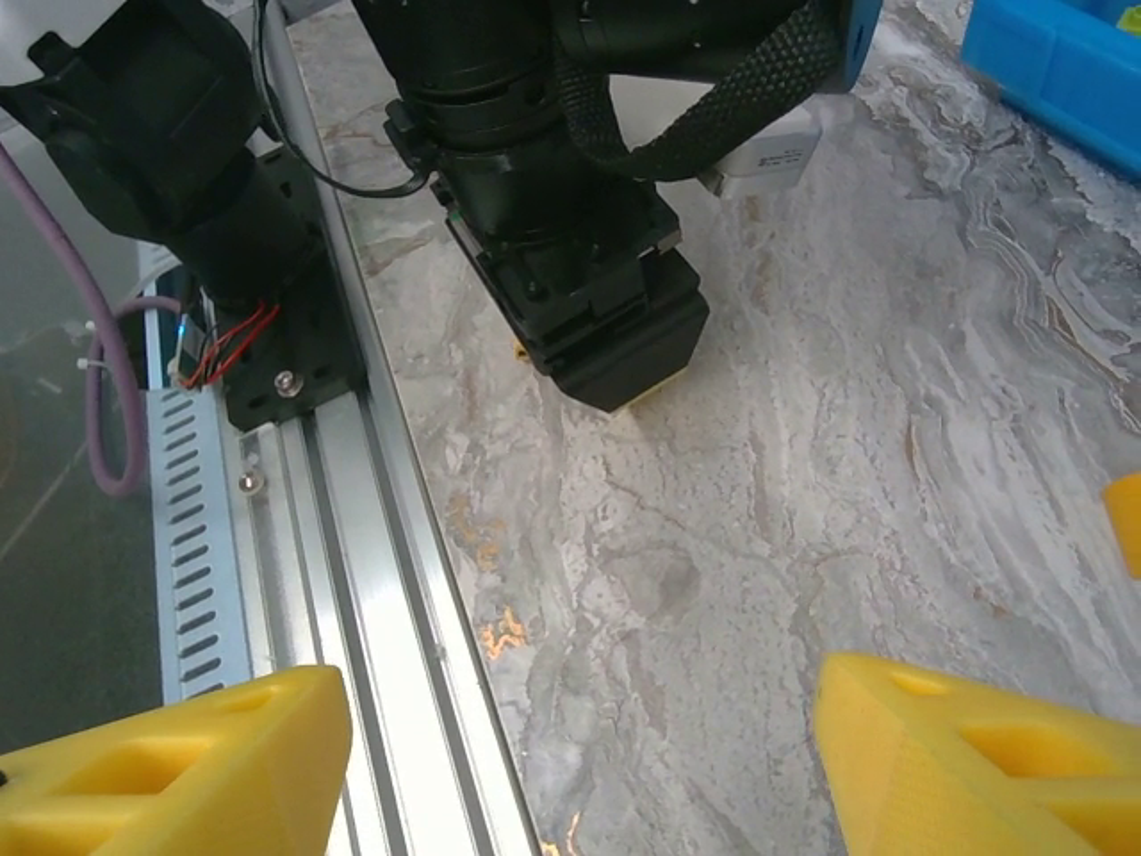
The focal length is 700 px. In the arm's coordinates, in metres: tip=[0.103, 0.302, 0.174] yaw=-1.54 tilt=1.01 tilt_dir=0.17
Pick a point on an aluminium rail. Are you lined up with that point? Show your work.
Aluminium rail: pixel (357, 591)
Spot straight below the gripper: (686, 784)
Offset right in the picture ~ -0.127 m
Offset up in the picture ~ 0.075 m
Picture right, in the arm's axes = (cos(yaw), sin(yaw)) = (cos(-1.54), sin(-1.54)) = (0.031, -1.000)
Picture up, in the arm's axes = (-sin(yaw), cos(yaw)) = (1.000, 0.031)
Move = offset right * picture right + offset up * picture up = -0.127 * (0.031, -1.000) + 0.075 * (1.000, 0.031) = (0.071, 0.129) m
Target = tip + move = (0.103, 0.302) + (0.071, 0.129) = (0.174, 0.431) m
Length of the move = sqrt(0.071**2 + 0.129**2) = 0.147 m
Lined up (within 0.02 m)? 0.147 >= 0.02, so no
